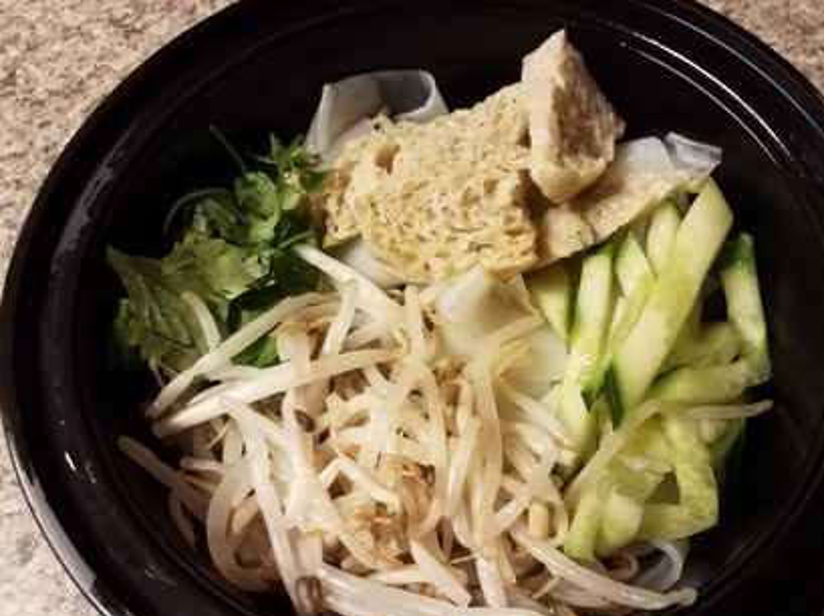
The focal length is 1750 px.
Operator: The sliced vegetable at x=669, y=298: how long?
Robot: approximately 2.1 inches
Operator: Judging from the image, how far is the food in bowl at x=454, y=365 from the cilantro sprig at x=220, y=260?
Robot: approximately 2.3 inches
Operator: The food in bowl at x=454, y=365 — depth?
Robot: approximately 15.3 inches
Operator: I'm about to grab the cilantro sprig at x=220, y=260. How wide is it?
Robot: approximately 1.6 inches
